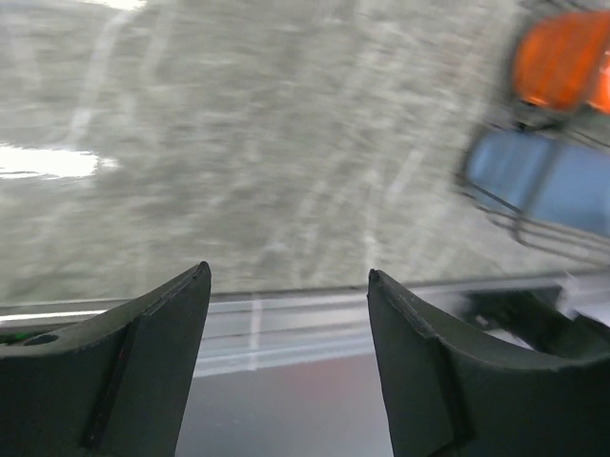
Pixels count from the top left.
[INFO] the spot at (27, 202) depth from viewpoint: 11 inches
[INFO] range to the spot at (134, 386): 3 inches
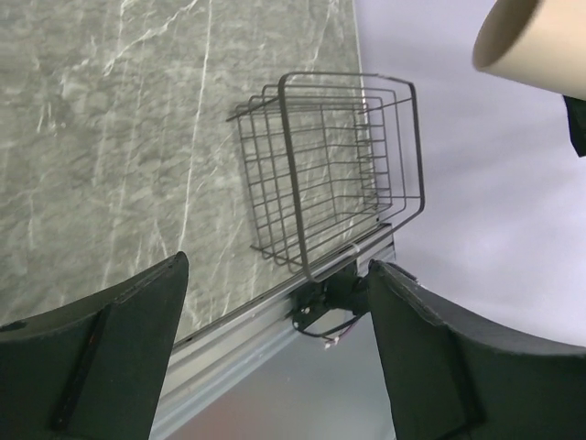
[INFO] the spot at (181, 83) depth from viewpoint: 17 inches
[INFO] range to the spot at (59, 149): 13 inches
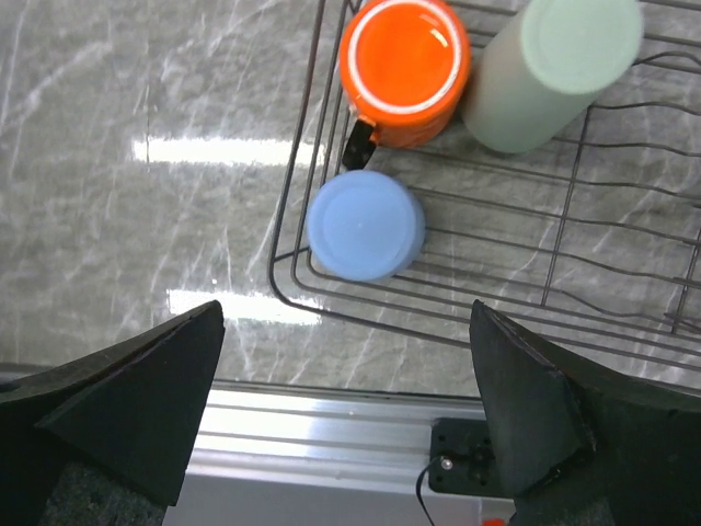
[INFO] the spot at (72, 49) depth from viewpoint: 16 inches
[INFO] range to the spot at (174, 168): 16 inches
